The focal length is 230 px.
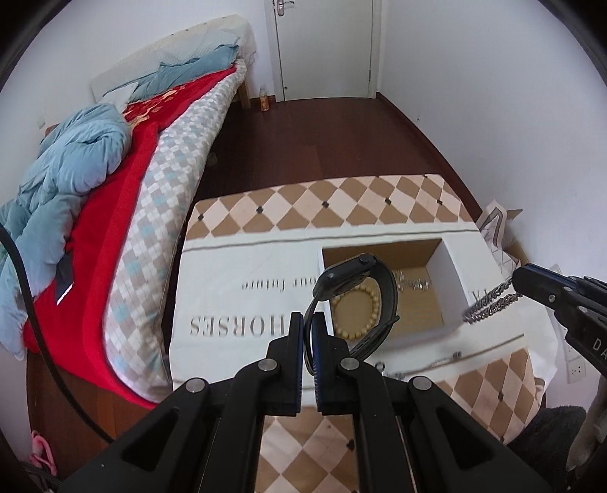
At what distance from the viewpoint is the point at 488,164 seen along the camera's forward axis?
2.487 feet

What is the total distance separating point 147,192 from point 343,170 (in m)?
0.96

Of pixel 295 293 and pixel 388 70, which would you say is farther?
pixel 388 70

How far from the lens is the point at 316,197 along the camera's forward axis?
0.42 metres

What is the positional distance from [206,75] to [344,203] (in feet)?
4.71

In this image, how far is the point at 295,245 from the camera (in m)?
0.37

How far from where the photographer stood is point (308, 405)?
243 mm

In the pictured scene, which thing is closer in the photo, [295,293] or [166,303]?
[295,293]

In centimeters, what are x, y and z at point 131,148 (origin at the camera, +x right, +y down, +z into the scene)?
(-55.8, -34.9, 52.9)

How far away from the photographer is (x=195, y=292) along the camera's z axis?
0.33 meters

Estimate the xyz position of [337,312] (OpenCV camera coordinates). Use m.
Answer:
(0.044, 0.074, 0.306)

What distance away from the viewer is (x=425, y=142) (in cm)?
124.1

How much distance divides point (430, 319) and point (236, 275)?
0.971 ft

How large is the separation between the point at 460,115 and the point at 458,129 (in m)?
0.09

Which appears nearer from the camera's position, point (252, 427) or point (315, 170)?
point (252, 427)

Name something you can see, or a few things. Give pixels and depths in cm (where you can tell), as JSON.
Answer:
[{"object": "doubled chain", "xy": [489, 302]}, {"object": "thin chain", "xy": [436, 362]}, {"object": "black watch", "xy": [360, 300], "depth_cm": 31.4}]

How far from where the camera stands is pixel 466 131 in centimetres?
84.0

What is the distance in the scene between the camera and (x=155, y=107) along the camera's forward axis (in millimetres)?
871
